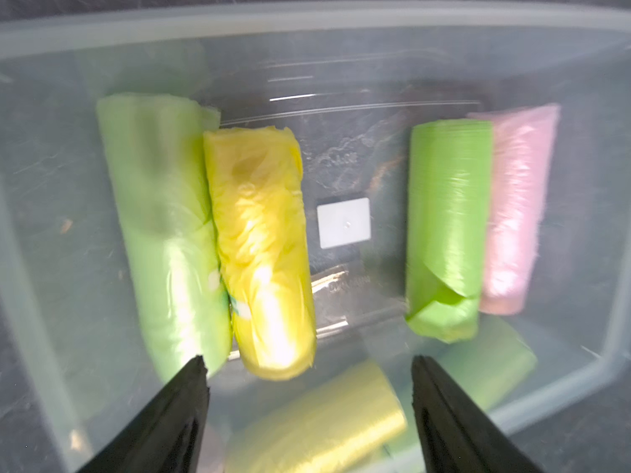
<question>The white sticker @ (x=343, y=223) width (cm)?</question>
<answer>Probably around 4.0 cm.</answer>
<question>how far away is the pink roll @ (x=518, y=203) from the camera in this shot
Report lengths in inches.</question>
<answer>I'd estimate 7.6 in.</answer>
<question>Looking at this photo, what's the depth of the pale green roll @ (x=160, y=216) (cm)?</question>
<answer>The camera is 12.8 cm from the pale green roll @ (x=160, y=216).</answer>
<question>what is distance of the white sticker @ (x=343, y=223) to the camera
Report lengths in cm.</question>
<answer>It's 20.7 cm away.</answer>
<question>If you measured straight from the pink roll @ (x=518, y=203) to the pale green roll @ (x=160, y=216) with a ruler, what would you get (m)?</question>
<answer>Best guess: 0.221 m.</answer>
